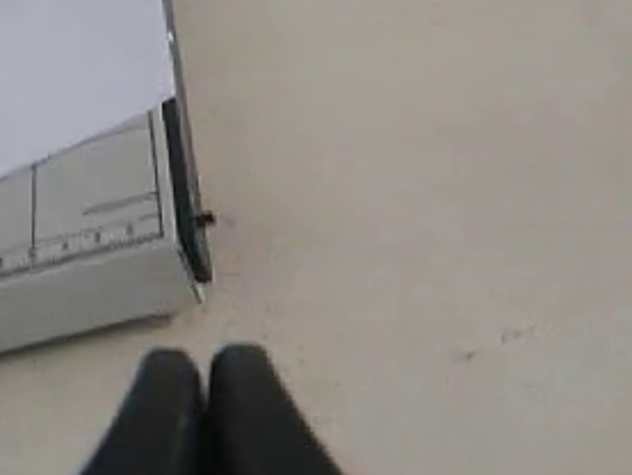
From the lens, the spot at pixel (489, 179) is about 362 mm away.
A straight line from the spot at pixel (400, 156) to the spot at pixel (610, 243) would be 73 mm long.
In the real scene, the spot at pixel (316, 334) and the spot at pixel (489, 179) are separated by 76 mm, point to point.
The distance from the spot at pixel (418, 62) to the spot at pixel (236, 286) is 110 mm.
